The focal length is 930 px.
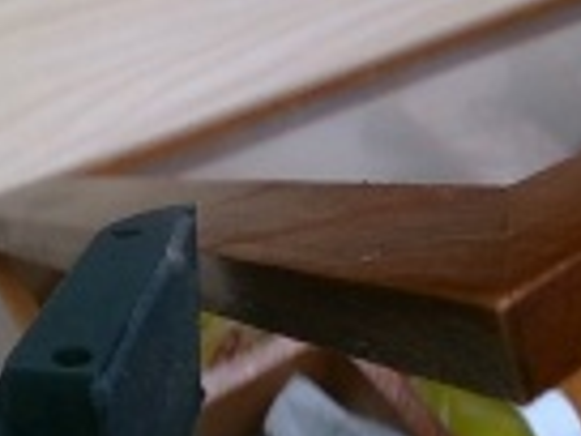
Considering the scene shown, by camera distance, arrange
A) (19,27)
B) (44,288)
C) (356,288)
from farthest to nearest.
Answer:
(19,27), (44,288), (356,288)

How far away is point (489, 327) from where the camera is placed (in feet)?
0.233

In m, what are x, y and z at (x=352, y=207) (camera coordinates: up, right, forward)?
(0.001, 0.007, 0.107)

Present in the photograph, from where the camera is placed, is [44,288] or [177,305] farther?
[44,288]

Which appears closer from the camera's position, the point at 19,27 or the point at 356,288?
the point at 356,288

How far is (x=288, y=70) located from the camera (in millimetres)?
380

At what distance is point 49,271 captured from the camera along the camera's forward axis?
0.228m

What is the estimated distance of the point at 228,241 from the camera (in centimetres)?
11.2

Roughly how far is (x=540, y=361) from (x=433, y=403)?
159 mm

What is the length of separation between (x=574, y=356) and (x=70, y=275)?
0.046m

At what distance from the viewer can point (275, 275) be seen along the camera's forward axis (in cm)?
9.6

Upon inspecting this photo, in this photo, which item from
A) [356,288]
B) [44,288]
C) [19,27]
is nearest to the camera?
[356,288]

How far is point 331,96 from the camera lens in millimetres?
285

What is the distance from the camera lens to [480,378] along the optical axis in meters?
0.076

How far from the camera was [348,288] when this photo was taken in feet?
0.281

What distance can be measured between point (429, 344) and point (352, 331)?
1.1 centimetres

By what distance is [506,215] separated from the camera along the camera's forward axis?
88 millimetres

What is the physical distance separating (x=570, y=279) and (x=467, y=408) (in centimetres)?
15.7

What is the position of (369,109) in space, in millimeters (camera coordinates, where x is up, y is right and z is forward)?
(31, 23, 262)

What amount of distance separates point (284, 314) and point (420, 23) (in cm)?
33.6

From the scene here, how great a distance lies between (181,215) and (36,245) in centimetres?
11.1

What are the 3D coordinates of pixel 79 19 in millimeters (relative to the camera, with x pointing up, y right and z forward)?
(82, -86, 388)

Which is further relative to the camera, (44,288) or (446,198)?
(44,288)
